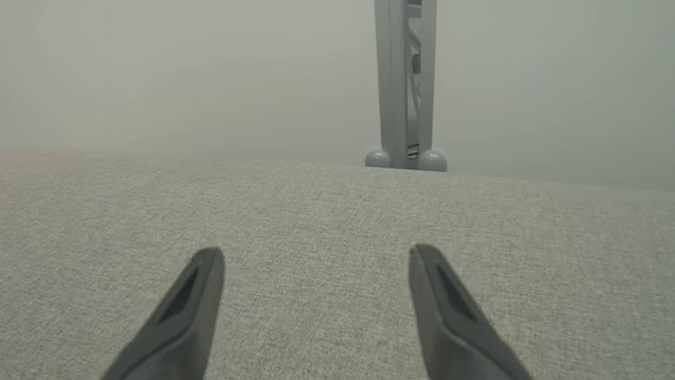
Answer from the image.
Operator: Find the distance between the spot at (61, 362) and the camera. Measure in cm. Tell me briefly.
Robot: 21.2cm from the camera.
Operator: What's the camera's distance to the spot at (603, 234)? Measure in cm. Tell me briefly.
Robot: 27.7cm, roughly.
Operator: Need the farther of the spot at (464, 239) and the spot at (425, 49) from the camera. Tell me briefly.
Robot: Looks like the spot at (425, 49).
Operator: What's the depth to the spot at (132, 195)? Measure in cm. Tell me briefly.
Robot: Approximately 36.7cm.
